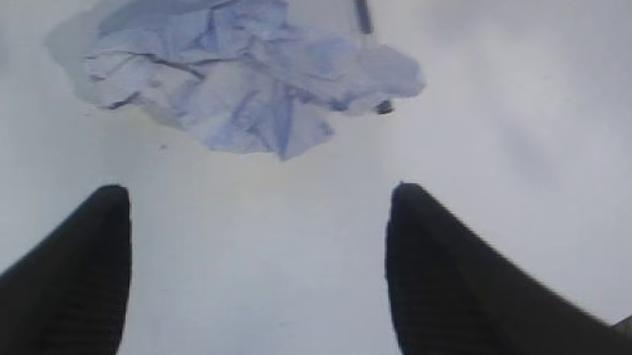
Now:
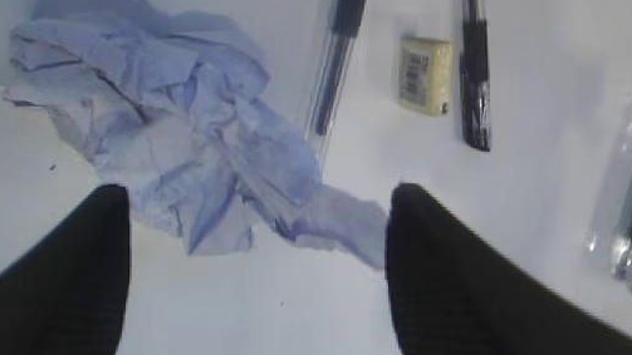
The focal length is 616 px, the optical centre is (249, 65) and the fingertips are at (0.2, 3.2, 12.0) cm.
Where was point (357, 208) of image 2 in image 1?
[378, 57]
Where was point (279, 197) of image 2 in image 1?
[318, 81]
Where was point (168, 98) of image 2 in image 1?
[200, 49]
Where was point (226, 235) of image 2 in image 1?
[302, 133]
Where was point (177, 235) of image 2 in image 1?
[267, 149]
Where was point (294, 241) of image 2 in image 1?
[348, 110]
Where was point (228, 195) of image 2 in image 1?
[288, 102]
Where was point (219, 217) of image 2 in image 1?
[290, 121]
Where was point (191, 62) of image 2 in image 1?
[205, 16]
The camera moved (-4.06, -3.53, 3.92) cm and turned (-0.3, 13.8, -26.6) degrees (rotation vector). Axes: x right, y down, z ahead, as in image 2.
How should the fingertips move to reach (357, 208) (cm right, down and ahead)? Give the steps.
Match in image 1: (378, 57)
Lens distortion: small
Corrected for the turn = (378, 57) rotated by (0.3, -13.8, 26.6) degrees = (224, 78)
Parallax in x = 224 − 357 = -133 px
Pixels from centre = 224 − 249 = -25 px
Depth = (focal length × move right − pixels from centre × move ahead) ÷ parallax = (616 × (-4.06) − (-25) × 3.92) ÷ (-133) = (-2500.96 − (-98)) ÷ (-133) = -2402.96 ÷ (-133) = 18.1 cm
Right of the camera = (x − centre x) × depth ÷ focal length = (357 − 249) × 18.1 ÷ 616 = 3.2 cm
Down from the camera = (y − centre y) × depth ÷ focal length = (208 − 65) × 18.1 ÷ 616 = 4.2 cm
Offset = (right, down, depth) − fingertips = (3.2, 4.2, 18.1) − (0.2, 3.2, 12.0) = (3.0, 1.0, 6.1) cm
Between the fingers? no
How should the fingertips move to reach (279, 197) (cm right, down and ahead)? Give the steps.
Match in image 1: (318, 81)
Lens distortion: small
Corrected for the turn = (318, 81) rotated by (0.3, -13.8, 26.6) degrees = (160, 73)
Parallax in y = 73 − 197 = -124 px
Pixels from centre = 73 − 65 = 8 px
Depth = (focal length × move down − pixels from centre × move ahead) ÷ parallax = (616 × (-3.53) − 8 × 3.92) ÷ (-124) = (-2174.48 − 31.36) ÷ (-124) = -2205.84 ÷ (-124) = 17.8 cm
Right of the camera = (x − centre x) × depth ÷ focal length = (279 − 249) × 17.8 ÷ 616 = 0.9 cm
Down from the camera = (y − centre y) × depth ÷ focal length = (197 − 65) × 17.8 ÷ 616 = 3.8 cm
Offset = (right, down, depth) − fingertips = (0.9, 3.8, 17.8) − (0.2, 3.2, 12.0) = (0.7, 0.6, 5.8) cm
Between the fingers? no
